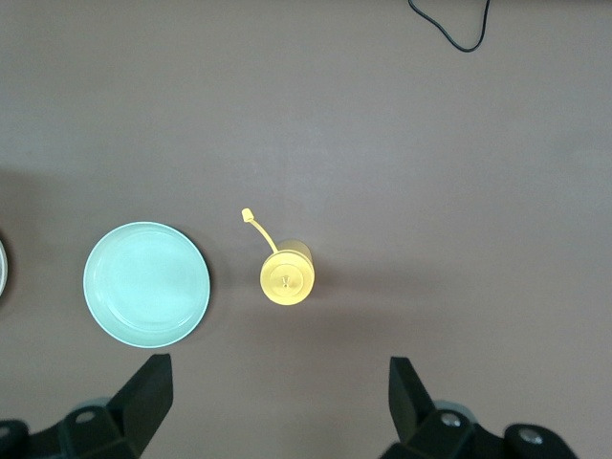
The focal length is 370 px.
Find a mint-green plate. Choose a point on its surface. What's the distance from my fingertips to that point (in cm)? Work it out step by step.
Where the fingertips would meet: pixel (284, 365), depth ≈ 16.4 cm
Mint-green plate: pixel (145, 277), depth ≈ 58.5 cm
Ahead = object depth - fingertip depth = 58.5 - 16.4 = 42.1 cm
Right of the fingertips ≈ -24.7 cm
Down from the fingertips ≈ 1.4 cm
Straight-line distance = sqrt(ahead^2 + right^2 + down^2) = sqrt(42.1^2 + (-24.7)^2 + 1.4^2) = 48.8 cm
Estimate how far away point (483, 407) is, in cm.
59.5
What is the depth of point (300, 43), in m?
0.56
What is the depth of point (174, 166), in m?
0.58
